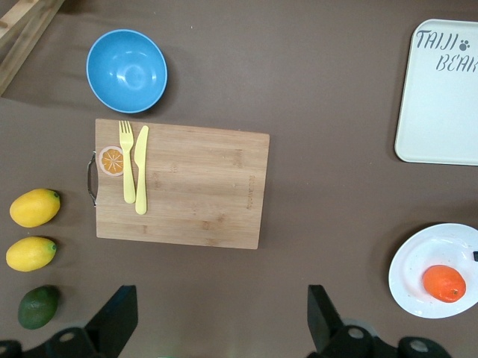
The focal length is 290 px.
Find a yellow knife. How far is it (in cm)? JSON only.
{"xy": [140, 149], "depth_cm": 54.9}
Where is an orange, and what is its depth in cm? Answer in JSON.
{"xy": [444, 283], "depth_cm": 59.3}
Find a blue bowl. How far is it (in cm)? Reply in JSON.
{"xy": [127, 71], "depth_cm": 52.3}
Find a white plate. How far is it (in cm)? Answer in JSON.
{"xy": [444, 244], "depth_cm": 62.5}
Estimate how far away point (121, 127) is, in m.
0.539
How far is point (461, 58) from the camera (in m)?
0.551
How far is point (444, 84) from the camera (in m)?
0.559
